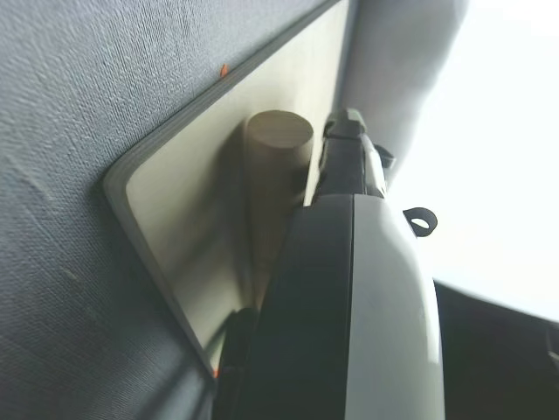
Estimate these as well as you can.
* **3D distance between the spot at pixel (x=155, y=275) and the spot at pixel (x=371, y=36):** 30.0 cm
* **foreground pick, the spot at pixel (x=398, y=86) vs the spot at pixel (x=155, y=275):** The spot at pixel (x=155, y=275)
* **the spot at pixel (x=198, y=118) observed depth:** 8.2 cm
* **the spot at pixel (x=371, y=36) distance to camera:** 28.1 cm
